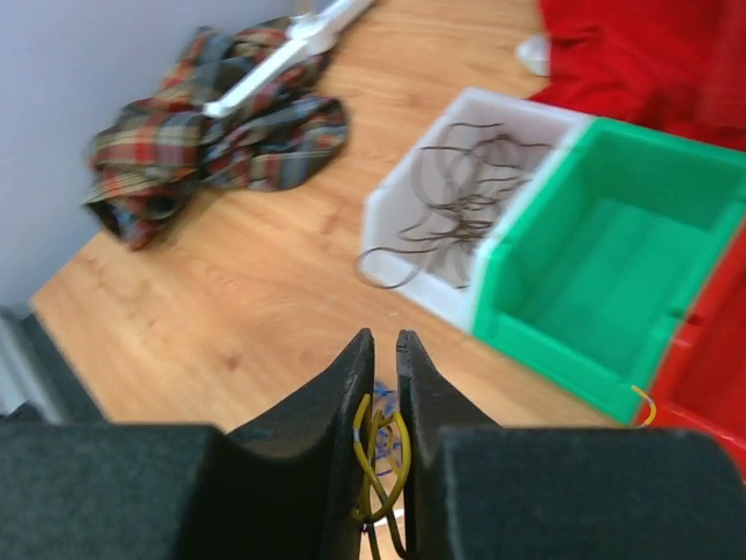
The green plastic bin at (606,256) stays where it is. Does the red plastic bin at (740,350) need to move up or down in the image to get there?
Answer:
Up
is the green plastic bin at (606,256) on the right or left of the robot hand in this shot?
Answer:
Right
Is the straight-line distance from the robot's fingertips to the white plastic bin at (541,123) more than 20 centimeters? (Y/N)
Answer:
Y
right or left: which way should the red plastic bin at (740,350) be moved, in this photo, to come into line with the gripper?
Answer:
Left
